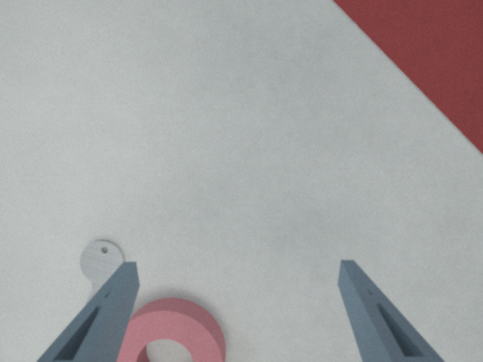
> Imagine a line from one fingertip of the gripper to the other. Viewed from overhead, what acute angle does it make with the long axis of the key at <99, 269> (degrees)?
89
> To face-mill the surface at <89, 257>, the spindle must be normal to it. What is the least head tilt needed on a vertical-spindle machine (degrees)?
0
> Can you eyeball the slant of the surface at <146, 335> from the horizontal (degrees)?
0
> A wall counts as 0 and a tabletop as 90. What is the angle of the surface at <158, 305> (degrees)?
0
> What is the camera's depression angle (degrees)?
86
